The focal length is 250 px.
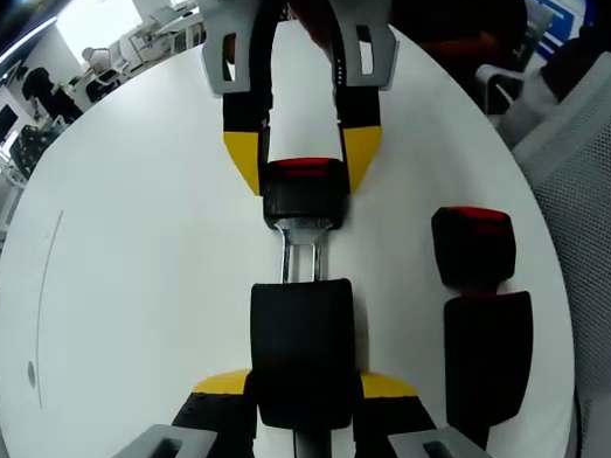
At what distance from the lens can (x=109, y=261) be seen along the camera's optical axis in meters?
0.172

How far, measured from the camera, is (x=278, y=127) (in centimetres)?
20.7

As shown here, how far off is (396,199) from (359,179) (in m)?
0.033

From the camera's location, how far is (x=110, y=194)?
0.697 feet

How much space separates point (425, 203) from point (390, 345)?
0.096 metres

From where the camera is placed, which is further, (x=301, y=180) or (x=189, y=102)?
(x=189, y=102)

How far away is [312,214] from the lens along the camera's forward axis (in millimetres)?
141

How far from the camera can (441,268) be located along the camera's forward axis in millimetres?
128

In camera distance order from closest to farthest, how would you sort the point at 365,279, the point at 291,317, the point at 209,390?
1. the point at 209,390
2. the point at 291,317
3. the point at 365,279

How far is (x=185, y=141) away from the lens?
22.2 cm

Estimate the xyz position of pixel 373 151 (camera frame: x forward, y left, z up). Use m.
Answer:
(0.131, -0.038, 0.044)

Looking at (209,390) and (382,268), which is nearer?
(209,390)

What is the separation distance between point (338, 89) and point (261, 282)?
118mm

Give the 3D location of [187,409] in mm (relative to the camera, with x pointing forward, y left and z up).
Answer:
(60, 40, -59)

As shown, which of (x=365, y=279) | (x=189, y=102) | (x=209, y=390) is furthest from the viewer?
(x=189, y=102)

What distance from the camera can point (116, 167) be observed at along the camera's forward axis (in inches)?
9.21

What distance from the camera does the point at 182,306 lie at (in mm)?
144

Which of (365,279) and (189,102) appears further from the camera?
(189,102)

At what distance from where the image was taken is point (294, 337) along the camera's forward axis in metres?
0.100

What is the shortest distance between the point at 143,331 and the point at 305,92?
259 mm

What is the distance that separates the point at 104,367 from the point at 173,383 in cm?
8.0

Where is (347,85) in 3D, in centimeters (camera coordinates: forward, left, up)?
(11.1, -2.1, 7.4)

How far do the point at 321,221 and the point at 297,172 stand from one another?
34 mm
